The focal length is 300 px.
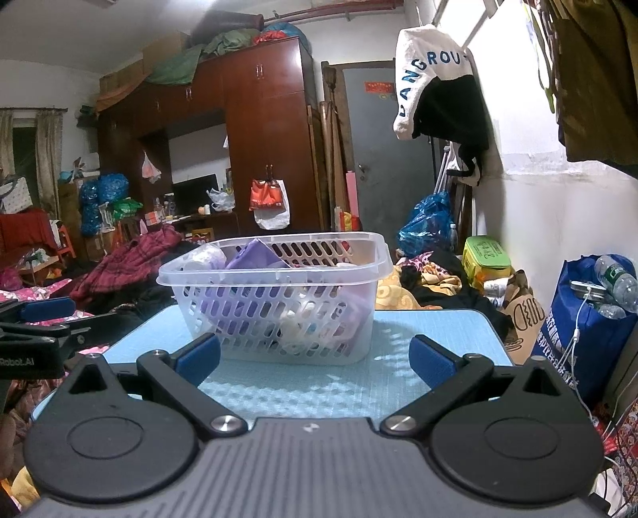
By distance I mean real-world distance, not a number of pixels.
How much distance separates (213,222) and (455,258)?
2280 mm

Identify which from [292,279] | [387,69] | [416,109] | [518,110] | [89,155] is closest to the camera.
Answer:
[292,279]

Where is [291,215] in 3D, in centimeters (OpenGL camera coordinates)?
(-21.3, 44.3, -256.8)

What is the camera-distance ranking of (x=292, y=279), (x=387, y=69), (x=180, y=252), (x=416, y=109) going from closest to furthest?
(x=292, y=279) → (x=416, y=109) → (x=180, y=252) → (x=387, y=69)

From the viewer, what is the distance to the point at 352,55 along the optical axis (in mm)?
2465

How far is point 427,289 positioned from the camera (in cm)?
108.2

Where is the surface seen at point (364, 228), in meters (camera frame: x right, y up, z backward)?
(0.451, 0.357, -2.758)

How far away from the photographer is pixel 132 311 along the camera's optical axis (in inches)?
41.85

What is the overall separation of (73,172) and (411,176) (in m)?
3.74

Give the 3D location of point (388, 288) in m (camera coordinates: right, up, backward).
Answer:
(0.205, -0.064, -0.824)

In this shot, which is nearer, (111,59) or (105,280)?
(105,280)

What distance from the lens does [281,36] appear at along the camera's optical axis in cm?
208.6

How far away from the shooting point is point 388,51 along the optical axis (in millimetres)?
2370

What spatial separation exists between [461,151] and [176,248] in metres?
1.50

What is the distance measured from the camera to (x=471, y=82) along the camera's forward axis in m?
1.08

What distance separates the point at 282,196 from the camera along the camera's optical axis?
8.109 ft

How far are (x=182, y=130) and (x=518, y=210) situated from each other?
3.19 m

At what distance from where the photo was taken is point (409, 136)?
118.5cm

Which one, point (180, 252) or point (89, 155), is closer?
point (180, 252)

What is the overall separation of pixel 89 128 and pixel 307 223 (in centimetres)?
328.8

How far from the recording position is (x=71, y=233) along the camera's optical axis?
8.589 ft

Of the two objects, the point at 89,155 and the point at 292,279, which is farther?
the point at 89,155

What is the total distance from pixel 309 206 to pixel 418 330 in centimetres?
221.4
